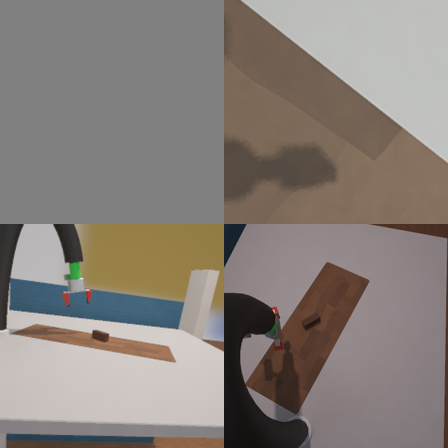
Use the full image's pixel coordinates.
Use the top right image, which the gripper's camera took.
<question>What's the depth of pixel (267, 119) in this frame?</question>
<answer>roughly 8.6 inches</answer>
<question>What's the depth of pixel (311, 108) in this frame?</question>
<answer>roughly 8.6 inches</answer>
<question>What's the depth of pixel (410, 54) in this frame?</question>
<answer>roughly 8.7 inches</answer>
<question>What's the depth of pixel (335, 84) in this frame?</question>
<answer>roughly 8.6 inches</answer>
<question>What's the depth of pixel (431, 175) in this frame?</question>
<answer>roughly 9.1 inches</answer>
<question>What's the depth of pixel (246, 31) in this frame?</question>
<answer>roughly 8.4 inches</answer>
